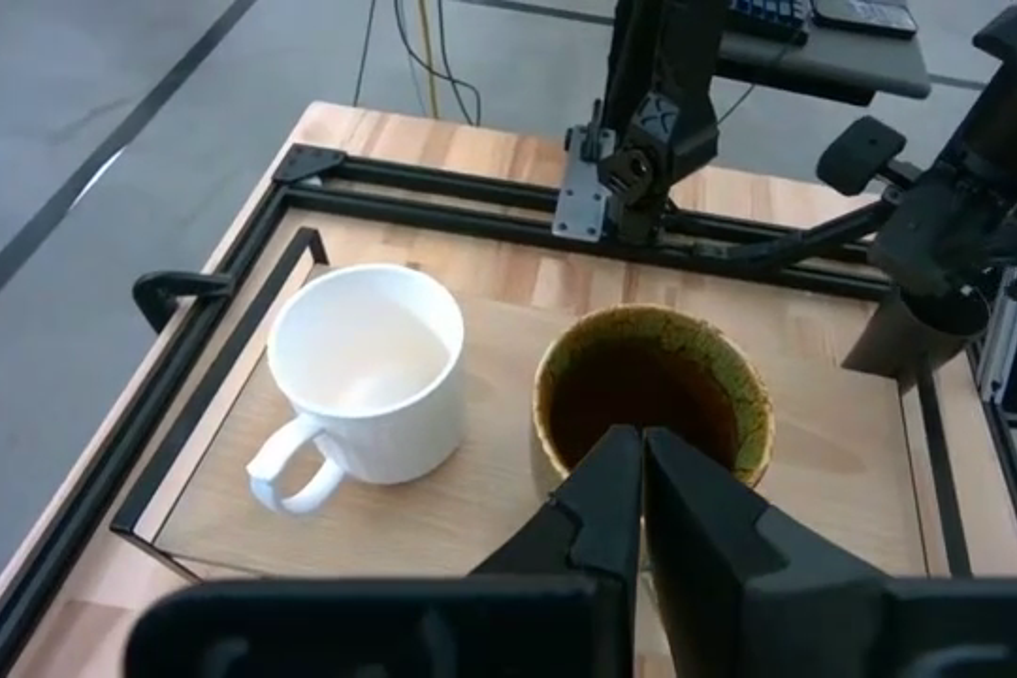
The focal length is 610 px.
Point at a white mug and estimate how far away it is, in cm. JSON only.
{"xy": [370, 385], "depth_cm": 27.1}
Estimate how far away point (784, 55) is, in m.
0.824
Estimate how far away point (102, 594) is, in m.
0.415
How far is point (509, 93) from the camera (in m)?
2.126
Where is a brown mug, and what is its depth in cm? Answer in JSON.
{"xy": [650, 394], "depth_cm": 30.8}
